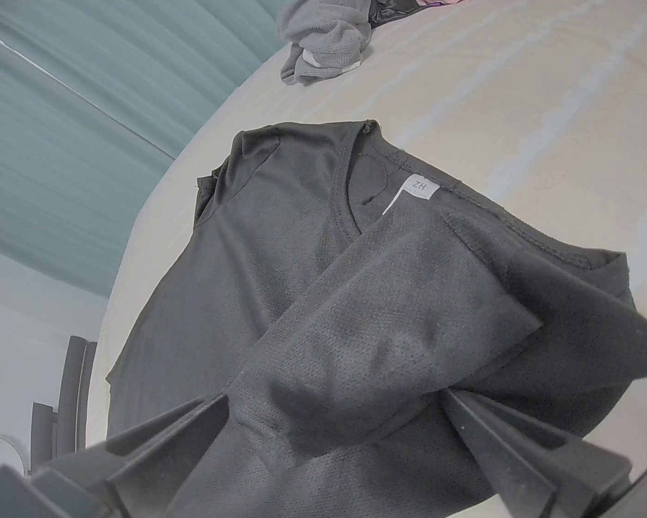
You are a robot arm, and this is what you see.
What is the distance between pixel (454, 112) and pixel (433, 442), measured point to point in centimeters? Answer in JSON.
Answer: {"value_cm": 19.8}
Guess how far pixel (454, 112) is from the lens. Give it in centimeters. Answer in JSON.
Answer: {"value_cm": 14.3}
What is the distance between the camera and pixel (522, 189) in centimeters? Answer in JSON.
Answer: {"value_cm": 9.6}
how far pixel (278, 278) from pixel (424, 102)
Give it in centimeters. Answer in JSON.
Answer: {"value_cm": 17.9}
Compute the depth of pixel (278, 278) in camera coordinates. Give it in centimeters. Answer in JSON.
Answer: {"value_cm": 16.2}
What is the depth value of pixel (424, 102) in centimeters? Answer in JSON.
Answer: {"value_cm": 16.5}
